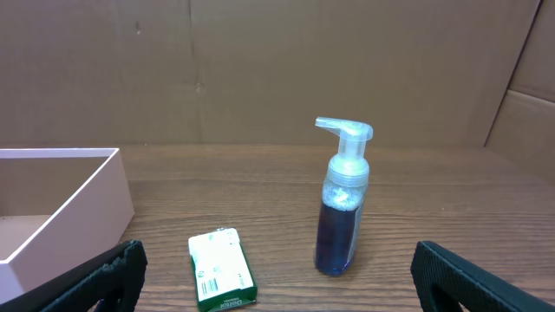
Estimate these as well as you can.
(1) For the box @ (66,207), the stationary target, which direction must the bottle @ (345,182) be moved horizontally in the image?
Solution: Left.
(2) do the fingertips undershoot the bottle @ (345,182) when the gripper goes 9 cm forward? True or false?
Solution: True.
